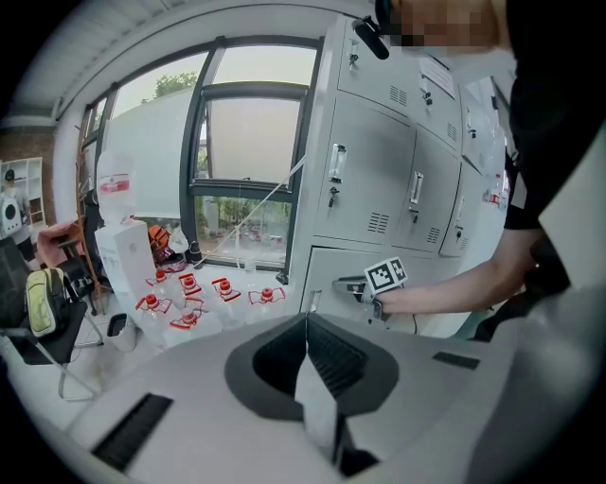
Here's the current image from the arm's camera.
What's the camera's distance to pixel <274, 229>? 123.6 cm
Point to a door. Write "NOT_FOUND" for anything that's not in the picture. <329, 273>
